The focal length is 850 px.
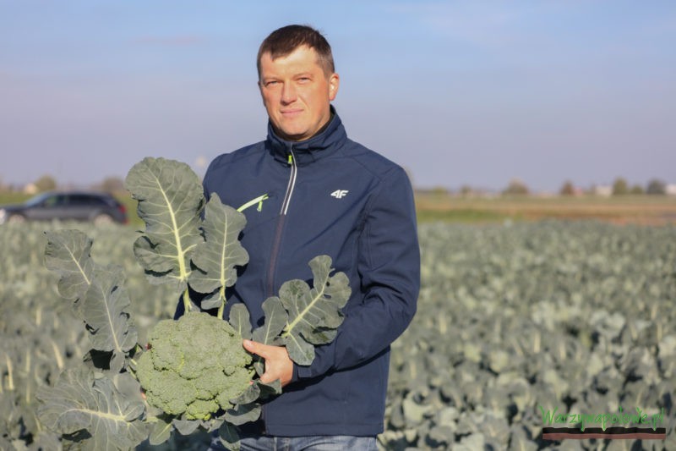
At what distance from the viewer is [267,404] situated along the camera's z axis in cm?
271

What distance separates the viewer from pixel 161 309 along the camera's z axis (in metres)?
9.37

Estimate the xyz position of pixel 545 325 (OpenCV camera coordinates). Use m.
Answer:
(2.07, 0.99, 8.42)

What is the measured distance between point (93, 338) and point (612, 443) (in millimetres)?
2902

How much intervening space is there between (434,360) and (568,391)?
3.28 ft

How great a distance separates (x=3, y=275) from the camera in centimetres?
1165

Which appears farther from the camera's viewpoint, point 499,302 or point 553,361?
point 499,302

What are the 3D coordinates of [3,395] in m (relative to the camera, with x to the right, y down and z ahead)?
(-2.01, 1.02, 5.08)

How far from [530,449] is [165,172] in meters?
2.71

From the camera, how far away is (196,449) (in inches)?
196

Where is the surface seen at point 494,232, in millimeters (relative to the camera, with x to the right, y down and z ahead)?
(4572, 197, 24672)

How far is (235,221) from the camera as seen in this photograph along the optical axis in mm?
2635

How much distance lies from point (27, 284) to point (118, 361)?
808cm

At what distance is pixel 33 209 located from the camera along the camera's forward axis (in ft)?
96.9

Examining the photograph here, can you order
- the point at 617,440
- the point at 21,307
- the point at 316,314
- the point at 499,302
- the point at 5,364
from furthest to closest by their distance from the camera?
the point at 499,302, the point at 21,307, the point at 5,364, the point at 617,440, the point at 316,314

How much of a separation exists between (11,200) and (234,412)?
185 ft

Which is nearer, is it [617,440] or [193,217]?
[193,217]

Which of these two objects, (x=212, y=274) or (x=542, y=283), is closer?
(x=212, y=274)

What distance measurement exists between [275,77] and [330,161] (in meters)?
0.33

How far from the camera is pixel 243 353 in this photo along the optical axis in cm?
253

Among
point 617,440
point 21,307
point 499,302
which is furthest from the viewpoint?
point 499,302

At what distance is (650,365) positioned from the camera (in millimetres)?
5945

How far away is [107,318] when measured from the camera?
101 inches
